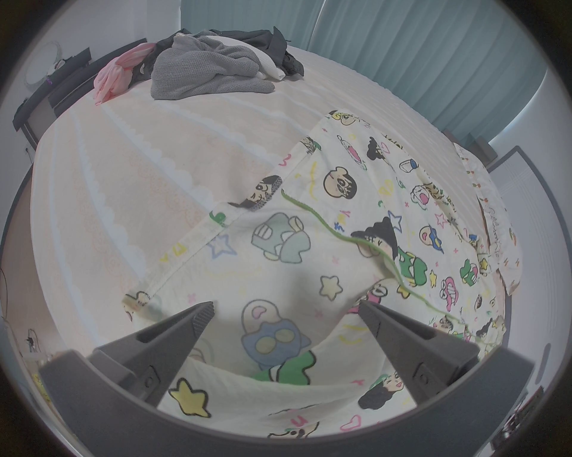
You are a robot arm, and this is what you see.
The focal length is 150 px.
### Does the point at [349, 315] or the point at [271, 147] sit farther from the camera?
point at [271, 147]

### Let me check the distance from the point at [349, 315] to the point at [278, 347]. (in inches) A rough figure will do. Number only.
2

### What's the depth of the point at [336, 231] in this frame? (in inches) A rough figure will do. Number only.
5

